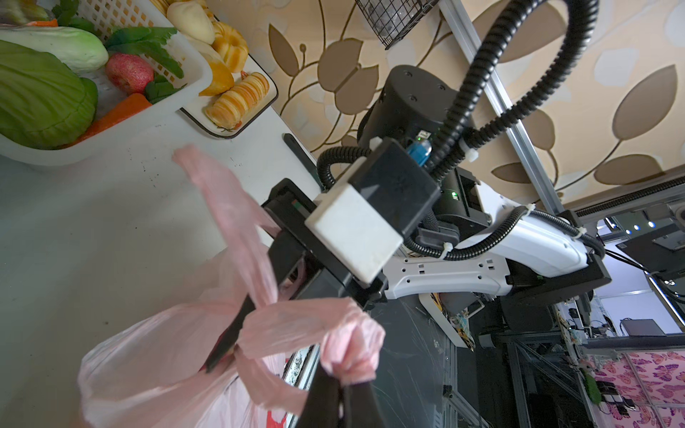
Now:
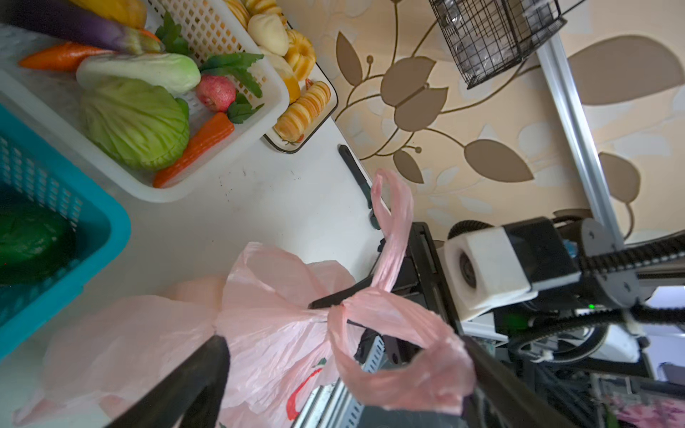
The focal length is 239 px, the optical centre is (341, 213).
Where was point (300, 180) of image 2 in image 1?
[242, 167]
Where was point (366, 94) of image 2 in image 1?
[305, 83]
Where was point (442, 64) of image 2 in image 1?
[369, 42]
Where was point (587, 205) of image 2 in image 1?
[517, 158]
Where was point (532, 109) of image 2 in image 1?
[453, 74]
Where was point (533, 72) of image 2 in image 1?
[448, 39]
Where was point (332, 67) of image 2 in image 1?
[268, 60]
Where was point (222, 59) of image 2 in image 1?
[130, 34]
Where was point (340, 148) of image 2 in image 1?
[285, 136]
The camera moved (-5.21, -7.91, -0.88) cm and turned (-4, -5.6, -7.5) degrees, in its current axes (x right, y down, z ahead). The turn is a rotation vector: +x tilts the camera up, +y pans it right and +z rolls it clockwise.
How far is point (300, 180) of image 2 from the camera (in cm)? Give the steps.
Same point in image 1: (242, 167)
Lens distortion: small
With the camera's turn undone = (242, 167) rotated by (4, 5.6, 7.5) degrees = (275, 140)
Disparity in y = 140 − 180 = -40 px
Pixels from centre = 140 − 213 = -73 px
Depth = (focal length × move down − pixels from centre × move ahead) ÷ disparity = (239 × (-7.91) − (-73) × (-0.88)) ÷ (-40) = (-1890.49 − 64.24) ÷ (-40) = -1954.73 ÷ (-40) = 48.9 cm
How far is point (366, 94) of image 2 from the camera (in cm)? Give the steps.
Same point in image 1: (305, 83)
Lens distortion: small, but non-square pixels can throw off triangulation
Depth by eye ≈ 60.0 cm
